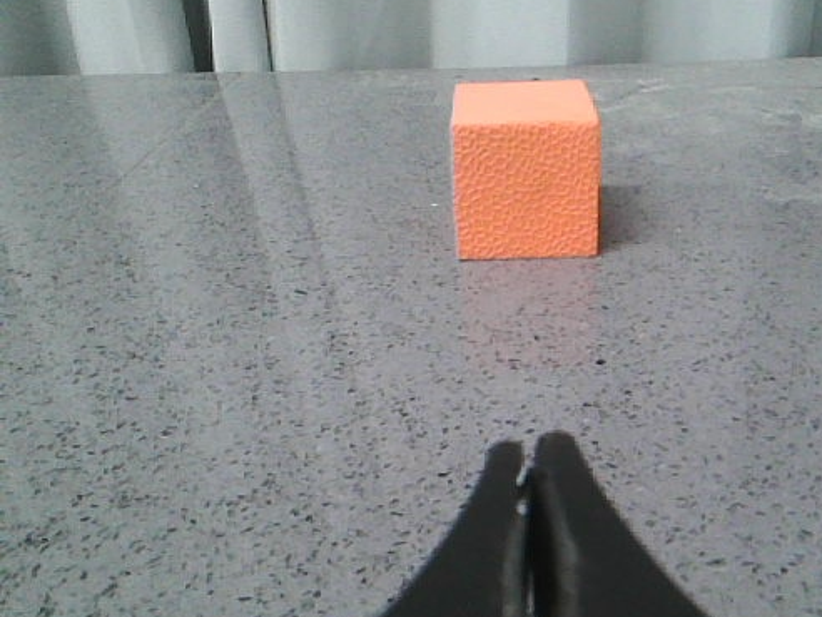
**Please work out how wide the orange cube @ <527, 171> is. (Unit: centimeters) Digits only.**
5.9

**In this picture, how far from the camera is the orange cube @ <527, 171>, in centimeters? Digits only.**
33.0

